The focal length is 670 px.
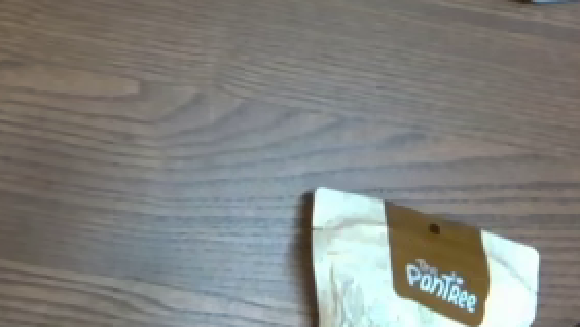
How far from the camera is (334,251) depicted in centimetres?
39.1

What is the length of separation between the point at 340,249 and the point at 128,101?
15.6 centimetres

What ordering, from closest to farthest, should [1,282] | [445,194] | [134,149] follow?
[1,282] → [134,149] → [445,194]

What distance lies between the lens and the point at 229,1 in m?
0.44

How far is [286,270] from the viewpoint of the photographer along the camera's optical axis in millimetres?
414

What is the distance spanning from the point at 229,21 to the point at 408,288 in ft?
0.65

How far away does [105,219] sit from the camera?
0.39 metres

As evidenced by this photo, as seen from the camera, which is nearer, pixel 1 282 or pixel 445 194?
pixel 1 282

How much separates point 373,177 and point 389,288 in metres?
0.08

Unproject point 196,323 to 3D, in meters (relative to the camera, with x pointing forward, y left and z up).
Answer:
(0.394, 0.056, -0.095)

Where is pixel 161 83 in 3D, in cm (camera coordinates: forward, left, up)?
(41.6, 8.2, 5.1)

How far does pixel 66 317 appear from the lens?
376mm

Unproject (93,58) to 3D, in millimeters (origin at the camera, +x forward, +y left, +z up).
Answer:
(407, 124, 66)

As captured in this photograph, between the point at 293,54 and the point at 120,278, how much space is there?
181 mm

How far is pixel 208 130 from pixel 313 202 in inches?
3.13

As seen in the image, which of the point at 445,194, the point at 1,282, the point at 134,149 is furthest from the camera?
the point at 445,194

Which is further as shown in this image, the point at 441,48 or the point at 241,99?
the point at 441,48

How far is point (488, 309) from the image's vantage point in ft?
1.37

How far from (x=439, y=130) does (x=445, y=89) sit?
2.9cm

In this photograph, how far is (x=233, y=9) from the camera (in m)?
0.44

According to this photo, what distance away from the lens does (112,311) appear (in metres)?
0.38

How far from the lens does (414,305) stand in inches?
15.09

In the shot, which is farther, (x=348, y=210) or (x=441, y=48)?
(x=441, y=48)
